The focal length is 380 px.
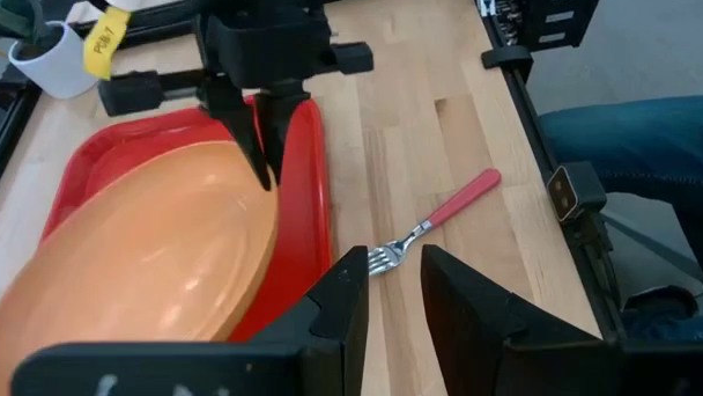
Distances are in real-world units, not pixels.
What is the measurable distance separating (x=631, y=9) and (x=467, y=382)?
1973mm

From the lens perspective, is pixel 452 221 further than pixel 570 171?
Yes

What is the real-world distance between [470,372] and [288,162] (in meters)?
0.415

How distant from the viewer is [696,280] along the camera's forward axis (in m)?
0.947

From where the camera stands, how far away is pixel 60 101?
61.9 cm

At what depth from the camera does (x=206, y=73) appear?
243mm

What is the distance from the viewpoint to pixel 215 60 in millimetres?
235

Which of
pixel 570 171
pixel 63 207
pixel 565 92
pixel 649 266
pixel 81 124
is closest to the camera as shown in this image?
pixel 570 171

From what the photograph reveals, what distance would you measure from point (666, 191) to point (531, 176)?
0.415 metres

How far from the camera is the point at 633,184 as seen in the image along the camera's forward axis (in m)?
0.630

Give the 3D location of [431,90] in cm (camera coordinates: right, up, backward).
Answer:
(10.3, 13.6, -47.6)

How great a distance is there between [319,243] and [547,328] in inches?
13.37

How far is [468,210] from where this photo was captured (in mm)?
389

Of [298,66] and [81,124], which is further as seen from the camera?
[81,124]

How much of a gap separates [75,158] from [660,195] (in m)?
0.921

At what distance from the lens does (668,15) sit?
1433 millimetres

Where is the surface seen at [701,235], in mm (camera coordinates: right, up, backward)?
(630, -68, -651)

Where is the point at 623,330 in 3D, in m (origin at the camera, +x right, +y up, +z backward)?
(0.234, -0.114, -0.312)

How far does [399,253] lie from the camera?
1.244 feet

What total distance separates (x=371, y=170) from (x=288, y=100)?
0.608ft

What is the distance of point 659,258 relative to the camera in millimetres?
994

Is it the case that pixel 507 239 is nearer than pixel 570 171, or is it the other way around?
pixel 570 171

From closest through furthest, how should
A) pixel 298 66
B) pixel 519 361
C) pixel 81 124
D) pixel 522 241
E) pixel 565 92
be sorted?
pixel 519 361
pixel 298 66
pixel 522 241
pixel 81 124
pixel 565 92
